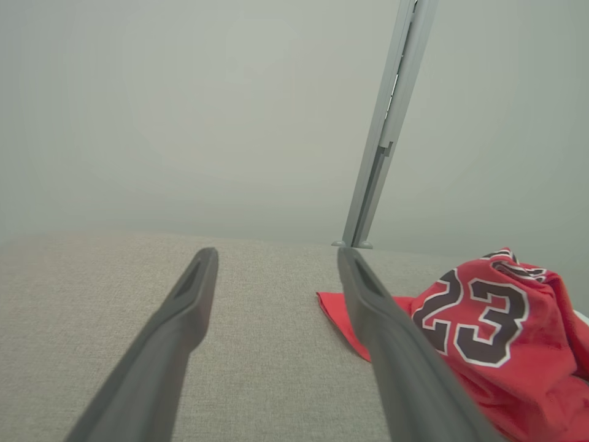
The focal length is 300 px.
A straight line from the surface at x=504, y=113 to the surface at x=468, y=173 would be 6 inches long.
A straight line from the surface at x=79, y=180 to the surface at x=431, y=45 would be 31 inches long.
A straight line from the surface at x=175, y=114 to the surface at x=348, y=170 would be 15 inches long.
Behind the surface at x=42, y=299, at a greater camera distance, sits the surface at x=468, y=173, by 18 inches.
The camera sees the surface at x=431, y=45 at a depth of 25 inches.
